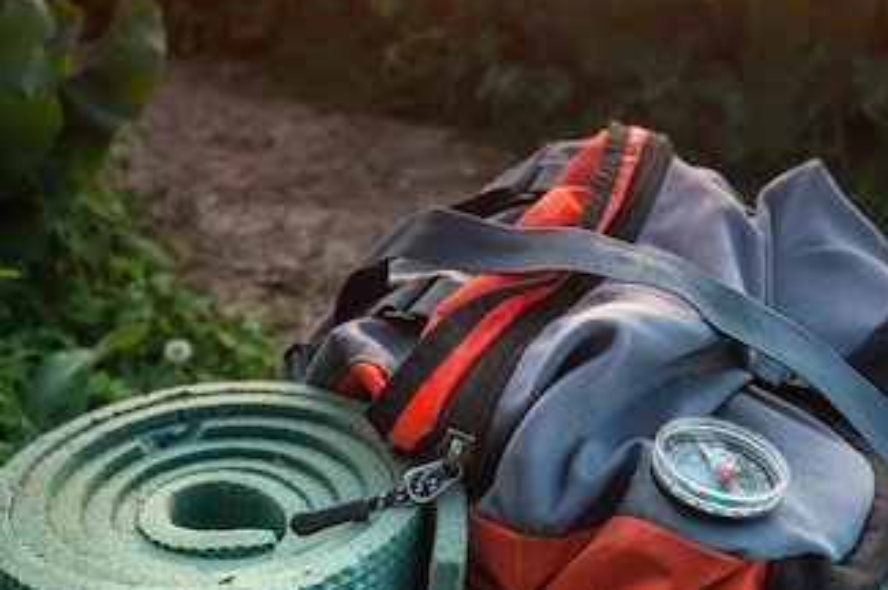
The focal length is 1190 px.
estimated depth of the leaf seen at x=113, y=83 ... 110 centimetres.
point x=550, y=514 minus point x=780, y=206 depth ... -17 centimetres.
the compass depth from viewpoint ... 43 centimetres.
